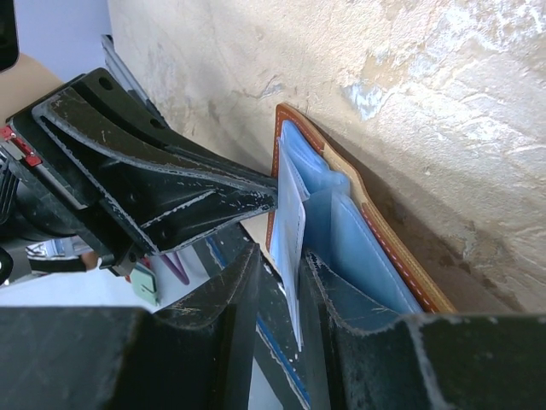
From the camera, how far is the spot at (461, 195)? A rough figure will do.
0.11 metres
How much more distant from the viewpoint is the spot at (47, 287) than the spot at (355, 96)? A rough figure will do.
2.49 metres
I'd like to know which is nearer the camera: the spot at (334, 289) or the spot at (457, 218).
The spot at (334, 289)
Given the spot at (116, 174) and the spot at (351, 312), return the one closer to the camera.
The spot at (351, 312)
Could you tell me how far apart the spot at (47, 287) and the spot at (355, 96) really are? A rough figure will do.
3.18 metres
